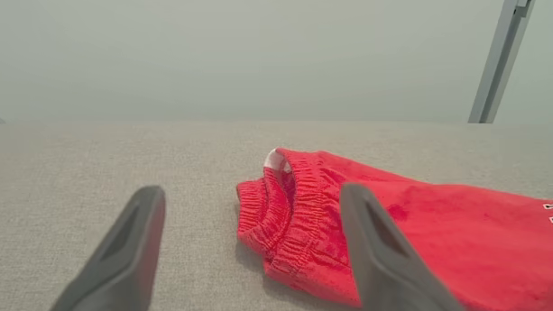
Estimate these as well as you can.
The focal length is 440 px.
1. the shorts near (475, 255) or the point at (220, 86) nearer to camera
shorts near (475, 255)
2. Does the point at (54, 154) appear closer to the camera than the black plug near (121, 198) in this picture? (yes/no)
Not in frame.
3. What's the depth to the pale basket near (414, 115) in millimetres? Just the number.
No pale basket in this image.
